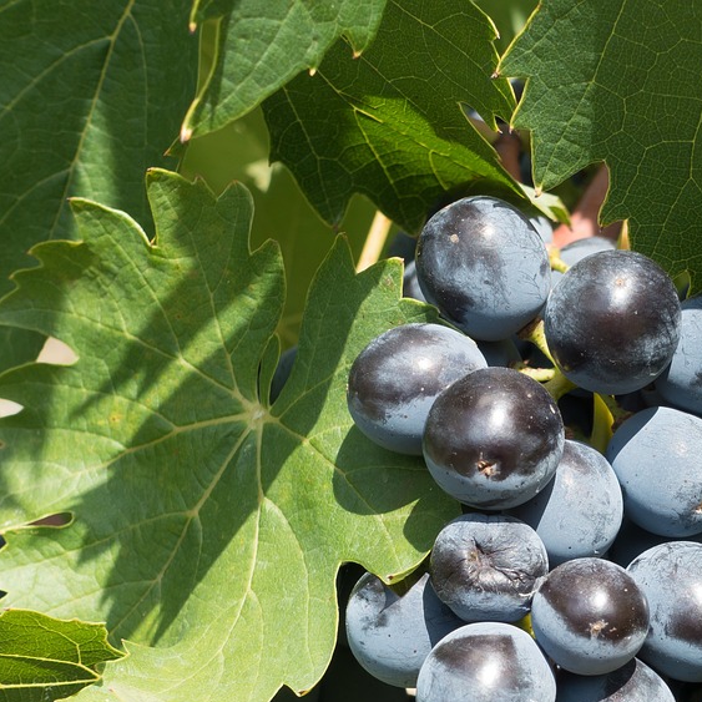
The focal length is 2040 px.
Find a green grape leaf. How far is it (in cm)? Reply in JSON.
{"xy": [191, 459], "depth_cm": 25.0}
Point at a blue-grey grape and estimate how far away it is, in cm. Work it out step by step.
Position in the image: (484, 267)
Endpoints: (442, 208), (524, 324)
Apparent span = sqrt((524 - 442)^2 + (324 - 208)^2) = 142 px
Real span ≈ 1.6 cm
Depth = focal length * real span / apparent span = 2040 * 1.6 / 142 = 23.0 cm
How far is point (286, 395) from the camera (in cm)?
24.8
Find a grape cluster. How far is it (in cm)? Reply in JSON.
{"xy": [565, 513], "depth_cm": 22.7}
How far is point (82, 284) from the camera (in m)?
0.247
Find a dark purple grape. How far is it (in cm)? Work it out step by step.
Position in the image: (612, 322)
Endpoints: (594, 390), (634, 251)
Apparent span = sqrt((634 - 594)^2 + (390 - 251)^2) = 145 px
Real span ≈ 1.6 cm
Depth = focal length * real span / apparent span = 2040 * 1.6 / 145 = 22.5 cm
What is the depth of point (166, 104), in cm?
26.2
